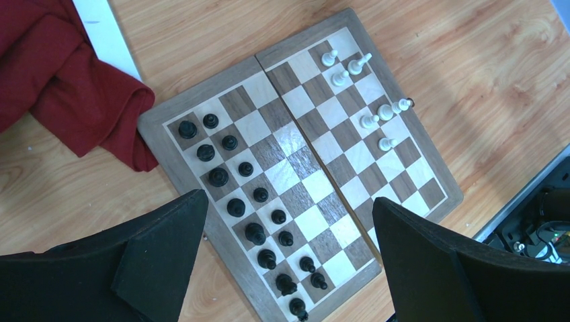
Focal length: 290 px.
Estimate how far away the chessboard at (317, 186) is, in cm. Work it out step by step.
True size ≈ 28.6 cm
Edge pixels: (241, 62), (373, 277)
Size in pixels = sqrt((373 - 241)^2 + (277 - 62)^2) = 252 px
Distance = focal length * true size / size in pixels = 290 * 28.6 / 252 = 32.9 cm
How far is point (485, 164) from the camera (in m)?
0.421
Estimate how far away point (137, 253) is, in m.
0.084
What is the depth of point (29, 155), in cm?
28.2
